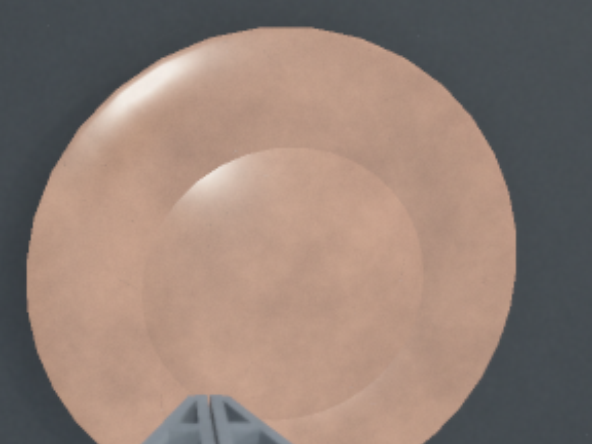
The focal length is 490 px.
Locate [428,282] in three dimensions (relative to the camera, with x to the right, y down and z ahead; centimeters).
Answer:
(7.5, 3.1, 26.8)

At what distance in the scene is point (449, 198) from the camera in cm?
25.3

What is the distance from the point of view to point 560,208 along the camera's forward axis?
0.29 meters

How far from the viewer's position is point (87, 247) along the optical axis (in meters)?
0.21

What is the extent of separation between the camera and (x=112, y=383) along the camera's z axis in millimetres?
230

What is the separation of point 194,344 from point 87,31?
0.17 m

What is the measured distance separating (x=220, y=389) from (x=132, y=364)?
51 millimetres

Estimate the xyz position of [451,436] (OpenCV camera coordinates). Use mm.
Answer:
(115, 141, 309)

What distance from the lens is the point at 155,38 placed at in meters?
0.21

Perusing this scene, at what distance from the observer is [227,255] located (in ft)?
0.78

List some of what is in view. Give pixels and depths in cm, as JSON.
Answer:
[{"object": "plate", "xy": [274, 249], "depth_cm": 24.3}]

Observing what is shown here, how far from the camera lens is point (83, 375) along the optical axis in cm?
22.3

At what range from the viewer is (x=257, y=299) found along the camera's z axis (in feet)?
0.81
